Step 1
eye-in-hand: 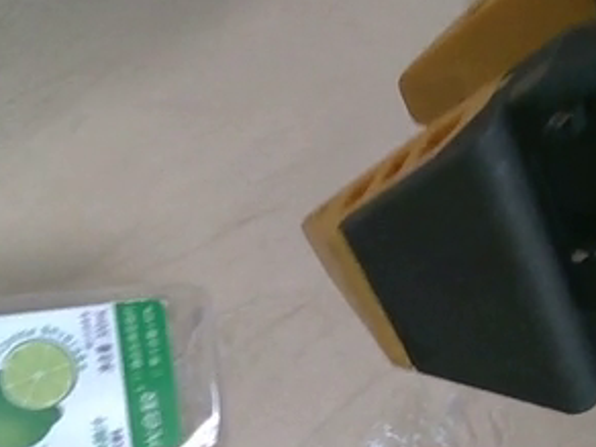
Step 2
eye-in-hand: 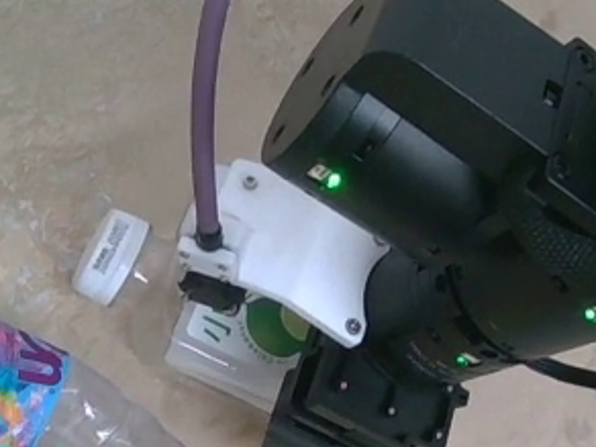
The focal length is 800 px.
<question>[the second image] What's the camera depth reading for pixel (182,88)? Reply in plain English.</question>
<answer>Relative to the camera, pixel (182,88) sits at a depth of 42.6 centimeters.</answer>
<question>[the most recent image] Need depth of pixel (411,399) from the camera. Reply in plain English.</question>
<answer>Seen from the camera, pixel (411,399) lies at a depth of 29.9 centimeters.</answer>
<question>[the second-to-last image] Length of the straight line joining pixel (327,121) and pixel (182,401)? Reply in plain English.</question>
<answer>The distance separating pixel (327,121) and pixel (182,401) is roughly 15.8 centimeters.</answer>
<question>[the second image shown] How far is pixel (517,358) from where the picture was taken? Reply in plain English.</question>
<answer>Measured from the camera, pixel (517,358) is 25.6 centimeters away.</answer>
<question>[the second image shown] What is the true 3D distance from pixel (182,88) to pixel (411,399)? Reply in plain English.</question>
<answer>Taking depth into account, pixel (182,88) and pixel (411,399) are 21.4 centimeters apart.</answer>
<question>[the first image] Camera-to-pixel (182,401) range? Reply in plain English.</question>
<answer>The estimated depth of pixel (182,401) from the camera is 27.3 centimeters.</answer>
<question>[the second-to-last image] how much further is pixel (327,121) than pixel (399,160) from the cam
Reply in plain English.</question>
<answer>The range offset of pixel (327,121) beyond pixel (399,160) is 22.2 centimeters.</answer>
